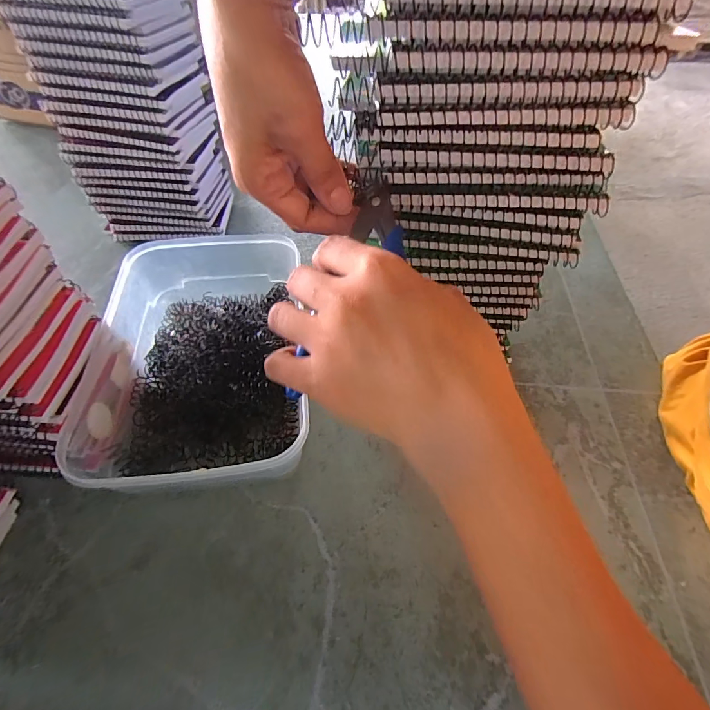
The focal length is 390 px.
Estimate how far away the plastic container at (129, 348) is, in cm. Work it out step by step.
Endpoints: (182, 238), (182, 488)
Real size ≈ 22.0 cm
Apparent size = 488 - 238 = 250 px
Distance = focal length · real size / apparent size = 390 · 22.0 / 250 = 34.3 cm
